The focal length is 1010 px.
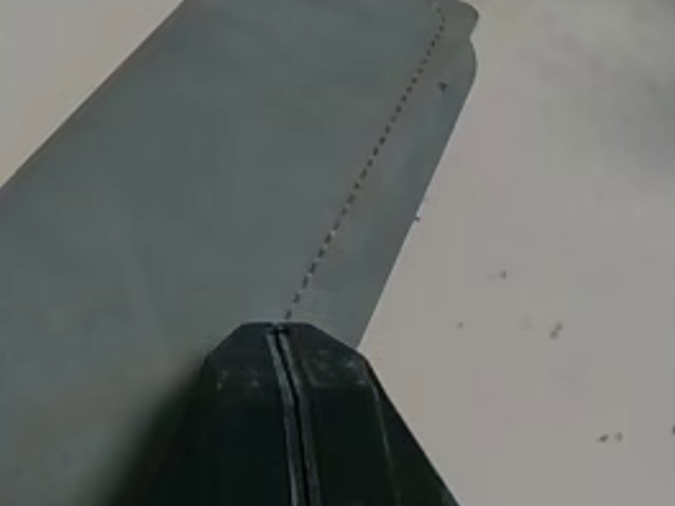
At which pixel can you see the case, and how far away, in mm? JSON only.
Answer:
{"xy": [180, 274], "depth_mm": 127}

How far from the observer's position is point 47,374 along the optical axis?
0.361ft

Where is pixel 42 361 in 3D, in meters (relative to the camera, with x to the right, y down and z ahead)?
(-0.034, 0.012, 0.111)

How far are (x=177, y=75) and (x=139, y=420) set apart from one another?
6.4cm

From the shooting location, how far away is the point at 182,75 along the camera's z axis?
15.5 cm

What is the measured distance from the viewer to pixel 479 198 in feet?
0.693

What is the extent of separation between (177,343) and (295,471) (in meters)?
0.037

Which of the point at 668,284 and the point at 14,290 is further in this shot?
the point at 668,284

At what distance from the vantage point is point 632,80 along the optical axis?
0.862 feet

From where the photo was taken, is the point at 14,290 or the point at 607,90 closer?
the point at 14,290

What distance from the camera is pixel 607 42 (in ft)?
0.895

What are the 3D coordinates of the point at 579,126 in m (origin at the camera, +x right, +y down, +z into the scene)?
(0.054, -0.029, 0.240)

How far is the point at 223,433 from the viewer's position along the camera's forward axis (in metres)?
0.091

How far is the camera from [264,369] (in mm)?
101

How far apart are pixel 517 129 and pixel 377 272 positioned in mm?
99

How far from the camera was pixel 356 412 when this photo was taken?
0.314 feet

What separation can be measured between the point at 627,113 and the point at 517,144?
0.038 m

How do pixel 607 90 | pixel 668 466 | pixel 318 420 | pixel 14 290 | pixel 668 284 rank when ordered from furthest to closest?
1. pixel 607 90
2. pixel 668 284
3. pixel 668 466
4. pixel 14 290
5. pixel 318 420
